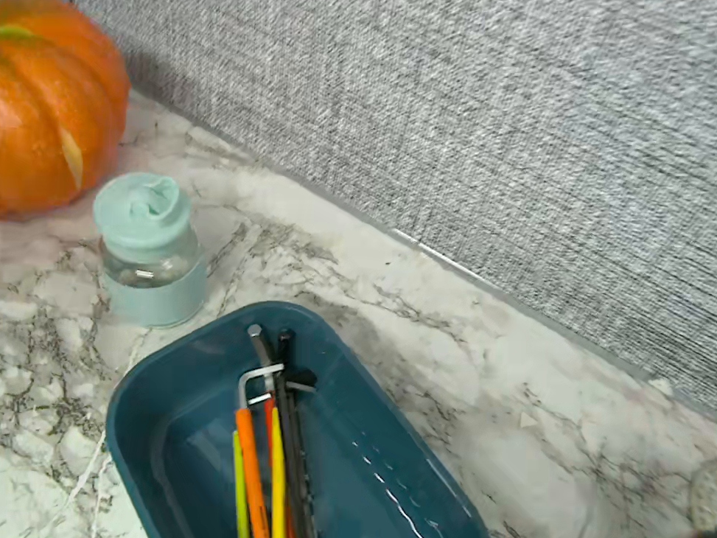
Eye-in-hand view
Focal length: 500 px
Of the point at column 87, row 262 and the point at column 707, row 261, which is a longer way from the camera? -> point at column 87, row 262
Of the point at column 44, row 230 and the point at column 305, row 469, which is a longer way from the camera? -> point at column 44, row 230
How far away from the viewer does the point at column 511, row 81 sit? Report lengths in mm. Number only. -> 404
